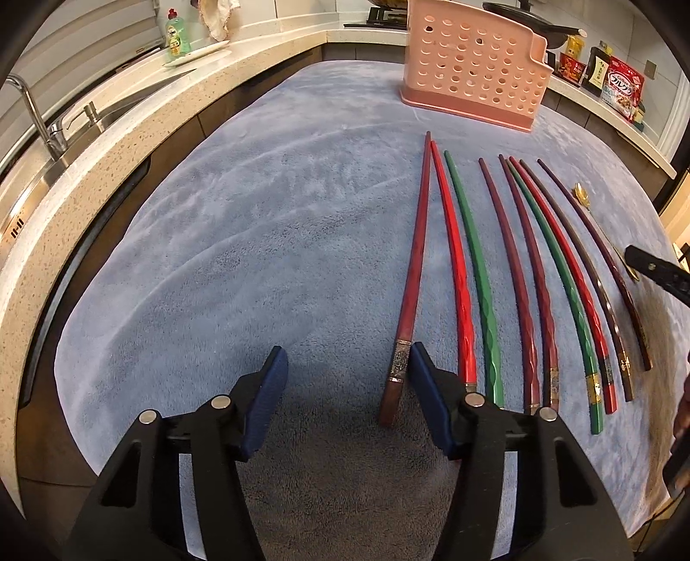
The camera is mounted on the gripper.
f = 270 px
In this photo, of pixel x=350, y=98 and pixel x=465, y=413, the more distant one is pixel x=350, y=98.
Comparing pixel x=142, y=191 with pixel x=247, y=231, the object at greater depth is pixel x=142, y=191.
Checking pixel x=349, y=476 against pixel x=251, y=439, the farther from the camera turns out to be pixel x=349, y=476.
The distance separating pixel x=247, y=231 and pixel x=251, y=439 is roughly 5.0 inches.
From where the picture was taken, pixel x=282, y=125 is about 9.1 inches away.
